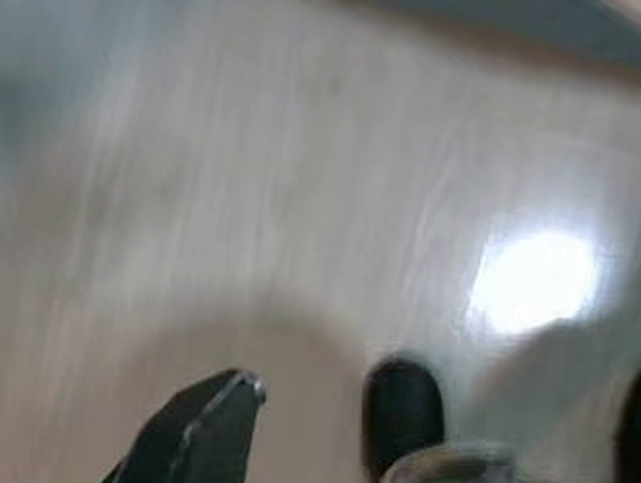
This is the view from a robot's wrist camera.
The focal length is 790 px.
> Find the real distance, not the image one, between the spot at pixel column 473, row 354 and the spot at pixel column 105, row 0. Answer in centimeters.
40.6 cm.
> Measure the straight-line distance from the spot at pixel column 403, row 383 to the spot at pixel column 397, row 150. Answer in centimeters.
19.3 cm.
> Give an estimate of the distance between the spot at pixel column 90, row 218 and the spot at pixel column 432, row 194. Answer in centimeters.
27.4 cm.
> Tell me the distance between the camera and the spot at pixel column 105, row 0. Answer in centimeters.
64.6 cm.
